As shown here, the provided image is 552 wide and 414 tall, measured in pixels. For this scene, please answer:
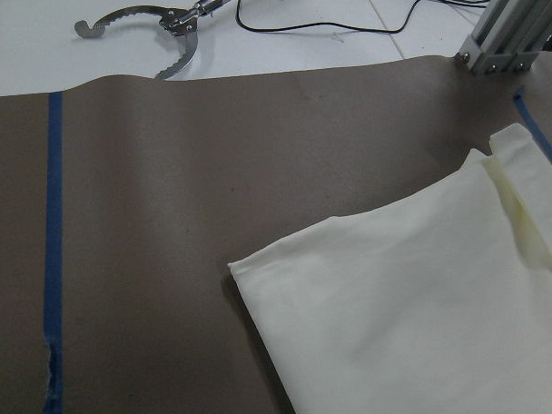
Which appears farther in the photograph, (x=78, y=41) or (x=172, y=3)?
(x=172, y=3)

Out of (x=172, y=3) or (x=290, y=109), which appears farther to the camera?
(x=172, y=3)

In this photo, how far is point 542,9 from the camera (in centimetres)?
35.3

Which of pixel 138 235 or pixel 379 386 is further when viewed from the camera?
pixel 138 235

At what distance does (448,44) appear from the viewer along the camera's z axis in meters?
0.606

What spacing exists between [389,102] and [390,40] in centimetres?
27.0

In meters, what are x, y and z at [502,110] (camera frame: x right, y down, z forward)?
(0.207, -0.088, 0.388)

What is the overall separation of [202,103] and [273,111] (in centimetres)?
5.9

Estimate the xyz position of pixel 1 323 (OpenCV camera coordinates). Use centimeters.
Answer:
(-15.9, 6.7, 24.1)

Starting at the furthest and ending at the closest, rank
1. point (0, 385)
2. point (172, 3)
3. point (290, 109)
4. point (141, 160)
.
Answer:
point (172, 3)
point (290, 109)
point (141, 160)
point (0, 385)

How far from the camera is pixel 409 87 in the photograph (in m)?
0.390

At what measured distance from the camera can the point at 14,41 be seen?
509 mm

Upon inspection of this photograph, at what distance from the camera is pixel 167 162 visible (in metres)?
0.315

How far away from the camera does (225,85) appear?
1.197 feet

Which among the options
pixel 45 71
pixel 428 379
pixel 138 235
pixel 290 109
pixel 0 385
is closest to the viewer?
pixel 0 385

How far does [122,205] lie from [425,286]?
0.214 metres

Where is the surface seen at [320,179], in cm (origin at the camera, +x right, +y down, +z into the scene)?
(3.4, -2.1, 32.4)

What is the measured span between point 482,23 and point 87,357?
41.1 centimetres

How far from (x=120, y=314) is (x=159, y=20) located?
0.438 meters

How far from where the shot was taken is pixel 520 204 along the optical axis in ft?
1.078

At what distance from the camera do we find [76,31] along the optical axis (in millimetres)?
517

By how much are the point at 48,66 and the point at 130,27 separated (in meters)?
0.115

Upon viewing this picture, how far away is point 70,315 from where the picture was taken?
9.79 inches
